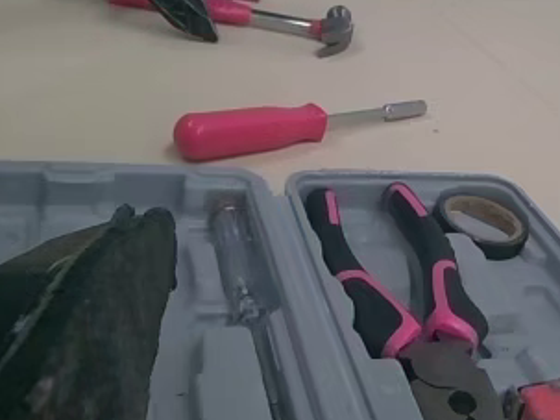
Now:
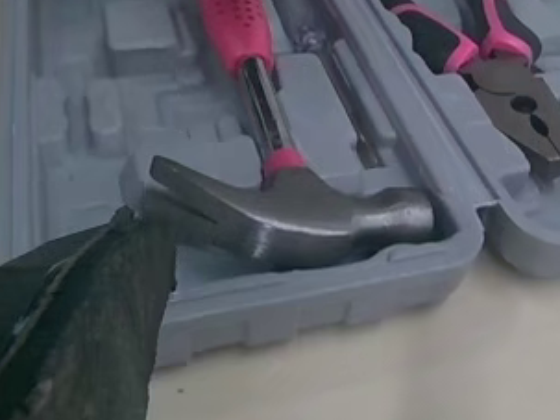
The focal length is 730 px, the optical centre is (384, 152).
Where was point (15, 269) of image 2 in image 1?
on the gripper
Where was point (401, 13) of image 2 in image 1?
[346, 281]
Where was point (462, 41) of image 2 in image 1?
[405, 320]
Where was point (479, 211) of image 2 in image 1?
out of view
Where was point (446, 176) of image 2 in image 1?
out of view
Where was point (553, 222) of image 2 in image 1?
out of view
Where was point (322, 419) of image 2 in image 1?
out of view
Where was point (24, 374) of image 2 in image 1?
on the gripper
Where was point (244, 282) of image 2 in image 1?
out of view
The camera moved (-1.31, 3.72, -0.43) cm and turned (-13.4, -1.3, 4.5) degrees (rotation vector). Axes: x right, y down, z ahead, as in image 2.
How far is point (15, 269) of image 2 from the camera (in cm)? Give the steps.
Match in image 1: it moves with the camera, so can't triangulate
Depth ~ 7.2 cm
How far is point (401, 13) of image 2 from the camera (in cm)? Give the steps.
Match in image 1: (346, 281)
Lens distortion: small
With the camera's turn undone = (346, 281) rotated by (13.4, 1.3, -4.5) degrees = (366, 111)
Disparity in y = 111 - 13 = 98 px
Pixels from centre = 111 - 152 = -41 px
Depth = (focal length * move down - pixels from centre * move ahead) / disparity = (730 * 3.72 - (-41) * (-0.43)) / 98 = (2715.6 - 17.63) / 98 = 2697.97 / 98 = 27.5 cm
